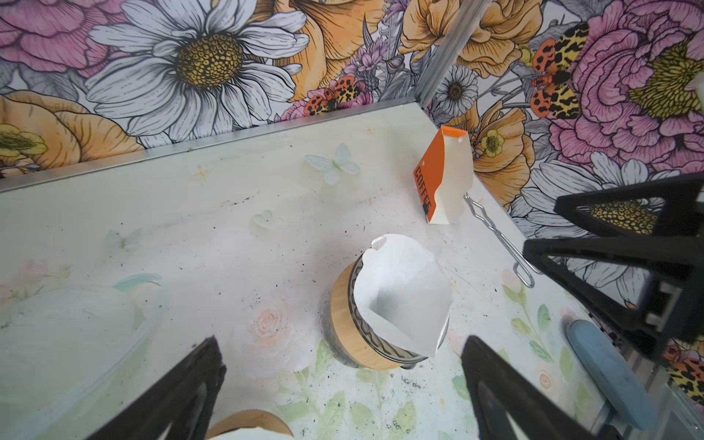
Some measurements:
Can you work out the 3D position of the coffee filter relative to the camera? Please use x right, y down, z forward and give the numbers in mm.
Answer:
68, 96, 295
